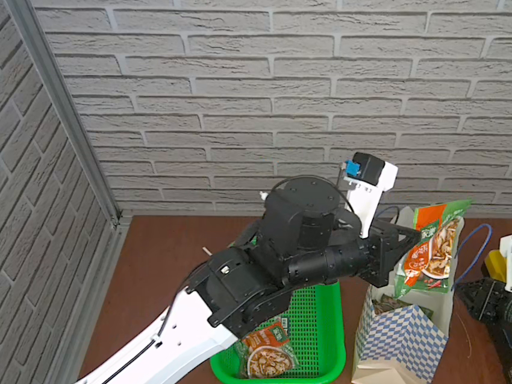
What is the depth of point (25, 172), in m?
0.867
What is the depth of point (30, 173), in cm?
88.4
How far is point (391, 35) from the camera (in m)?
0.884
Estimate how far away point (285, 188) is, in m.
0.428
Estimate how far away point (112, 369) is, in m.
0.419
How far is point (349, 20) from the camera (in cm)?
86.3
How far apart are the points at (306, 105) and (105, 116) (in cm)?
47.5
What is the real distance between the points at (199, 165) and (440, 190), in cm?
65.9
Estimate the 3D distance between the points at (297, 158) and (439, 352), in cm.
62.0
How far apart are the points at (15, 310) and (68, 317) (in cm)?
22.0
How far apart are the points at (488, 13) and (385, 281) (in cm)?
67.9
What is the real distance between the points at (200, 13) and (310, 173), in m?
0.454
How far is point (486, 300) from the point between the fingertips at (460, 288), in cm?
11.2
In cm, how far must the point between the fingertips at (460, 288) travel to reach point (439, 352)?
11.3
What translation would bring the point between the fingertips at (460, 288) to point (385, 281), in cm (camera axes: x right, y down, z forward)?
-17.3, -2.4, -24.2
